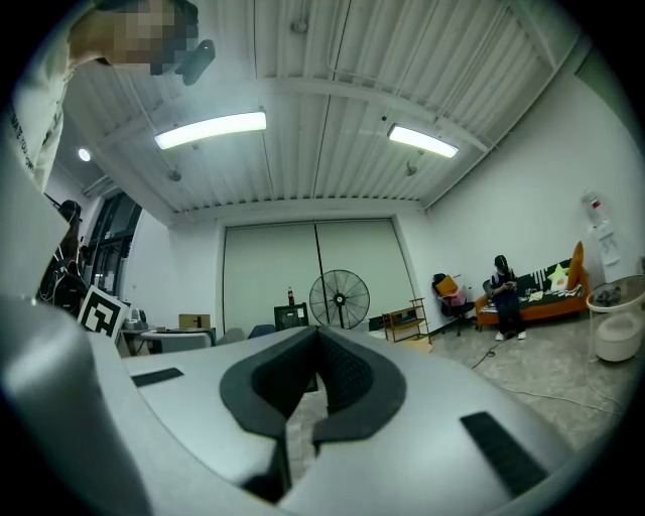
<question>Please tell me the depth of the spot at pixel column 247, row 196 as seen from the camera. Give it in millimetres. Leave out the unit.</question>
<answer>2436</answer>
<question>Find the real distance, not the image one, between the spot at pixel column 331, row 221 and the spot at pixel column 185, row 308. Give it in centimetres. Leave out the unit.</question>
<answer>303.6</answer>
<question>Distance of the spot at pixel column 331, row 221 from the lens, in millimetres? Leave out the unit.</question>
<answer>3009</answer>
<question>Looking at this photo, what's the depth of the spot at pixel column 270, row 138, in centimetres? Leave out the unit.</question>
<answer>152.8</answer>
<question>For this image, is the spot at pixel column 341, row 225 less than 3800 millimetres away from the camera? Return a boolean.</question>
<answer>true</answer>
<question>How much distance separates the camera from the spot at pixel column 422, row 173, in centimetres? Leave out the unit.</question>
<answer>232.8</answer>
